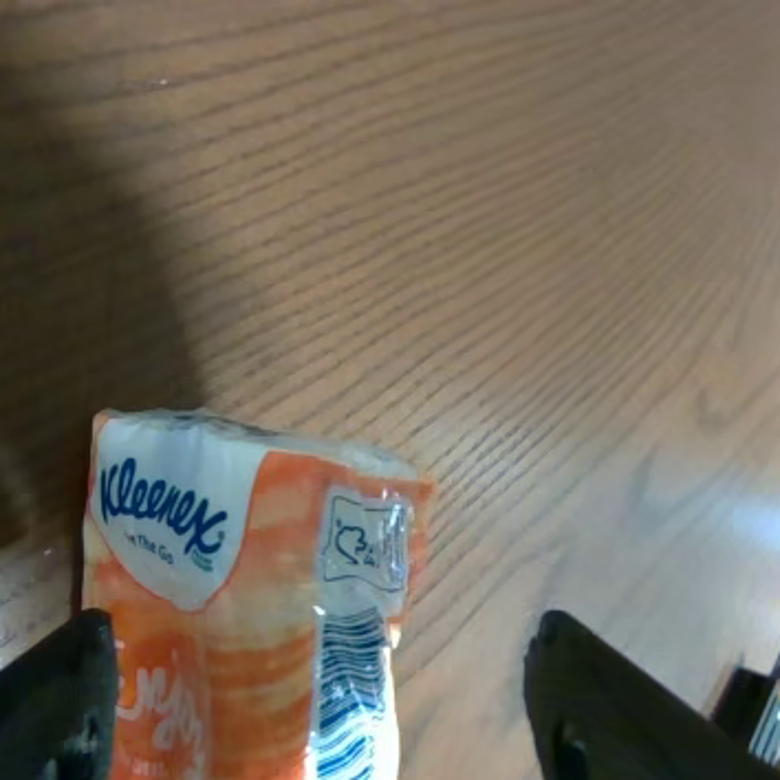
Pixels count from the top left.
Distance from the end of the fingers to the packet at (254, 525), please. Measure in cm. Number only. 2.5
